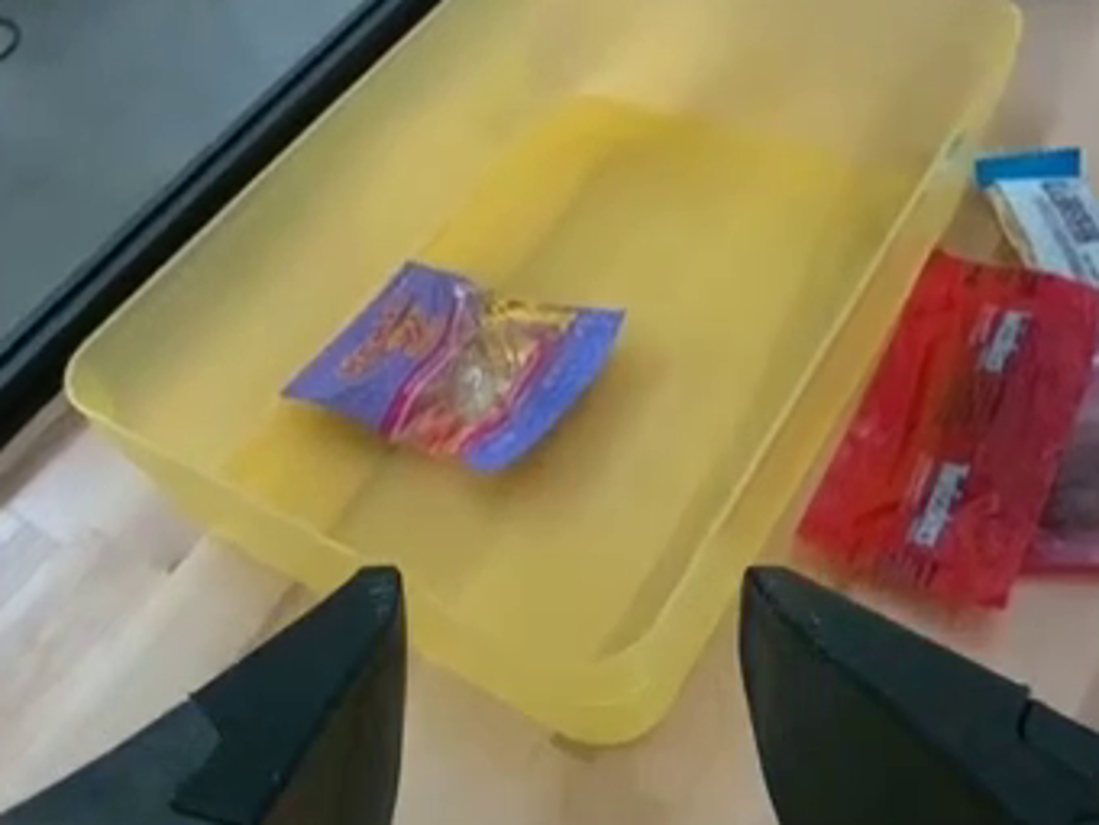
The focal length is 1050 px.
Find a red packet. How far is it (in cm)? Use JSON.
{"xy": [935, 486], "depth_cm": 27.8}
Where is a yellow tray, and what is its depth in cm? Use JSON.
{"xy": [654, 137], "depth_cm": 40.6}
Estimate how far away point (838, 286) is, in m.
0.342
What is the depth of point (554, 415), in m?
0.312
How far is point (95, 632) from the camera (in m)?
0.318
